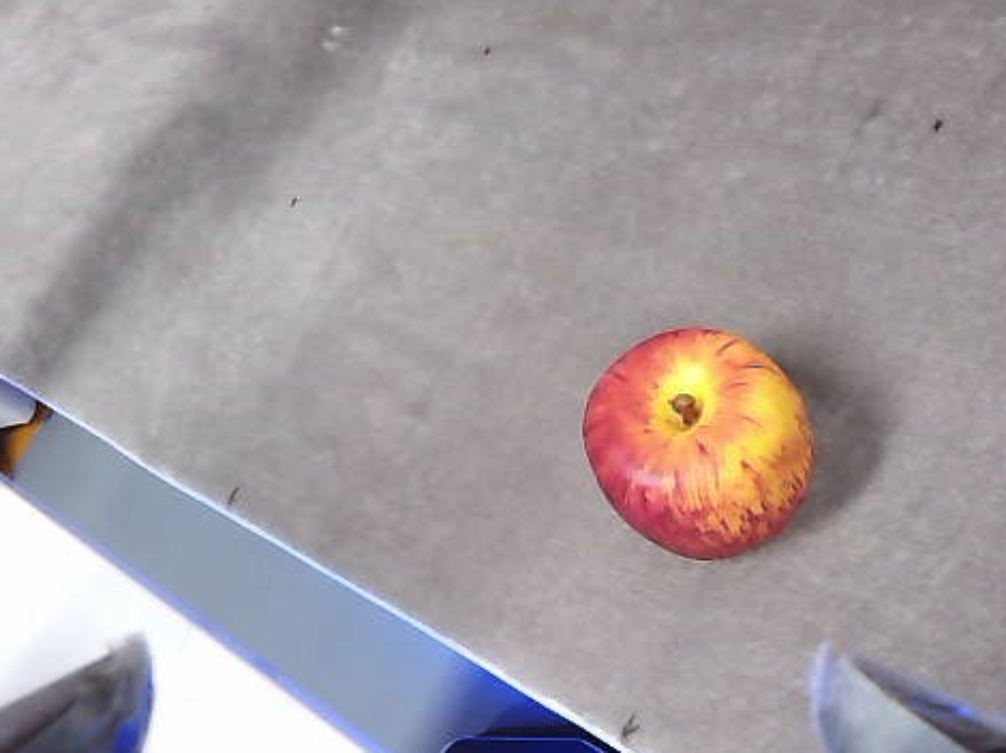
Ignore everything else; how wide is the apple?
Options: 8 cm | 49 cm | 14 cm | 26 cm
8 cm
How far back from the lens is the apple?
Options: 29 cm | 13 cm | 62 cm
29 cm
